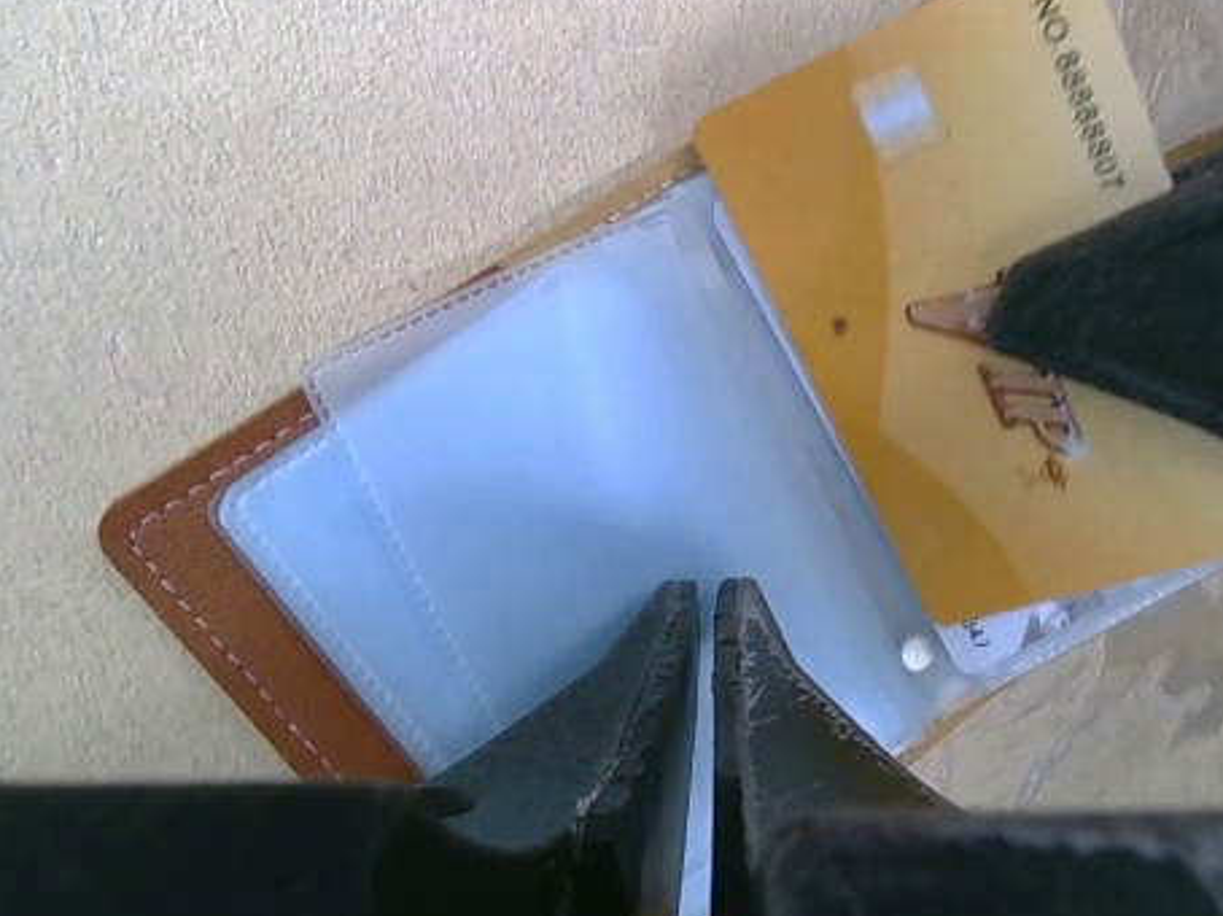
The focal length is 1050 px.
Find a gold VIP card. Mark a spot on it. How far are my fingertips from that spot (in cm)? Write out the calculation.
Where the fingertips would meet: at (704, 603), depth ≈ 14.8 cm
Gold VIP card: at (979, 127), depth ≈ 13.7 cm
Forward = object depth - fingertip depth = 13.7 - 14.8 = -1.1 cm
Right of the fingertips ≈ 3.7 cm
Down from the fingertips ≈ -6.4 cm
Straight-line distance = sqrt(forward^2 + right^2 + down^2) = sqrt((-1.1)^2 + 3.7^2 + (-6.4)^2) = 7.5 cm
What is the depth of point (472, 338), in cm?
13.6
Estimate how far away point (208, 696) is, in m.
0.13
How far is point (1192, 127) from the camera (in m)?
0.18
